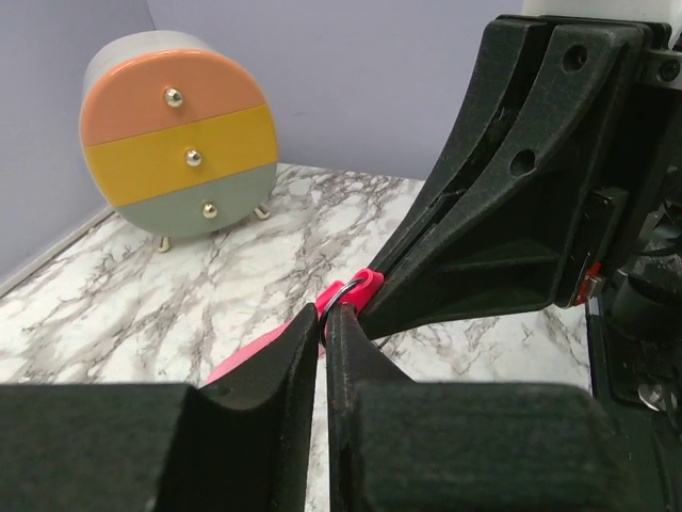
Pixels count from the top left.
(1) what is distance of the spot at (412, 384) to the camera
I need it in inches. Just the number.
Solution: 1.3
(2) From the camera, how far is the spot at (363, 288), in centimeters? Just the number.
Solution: 14.8
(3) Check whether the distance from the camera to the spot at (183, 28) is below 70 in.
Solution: Yes.
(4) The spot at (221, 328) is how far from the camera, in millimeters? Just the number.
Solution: 481
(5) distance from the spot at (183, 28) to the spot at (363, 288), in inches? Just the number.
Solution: 30.3
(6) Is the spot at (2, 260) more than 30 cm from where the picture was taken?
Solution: Yes.
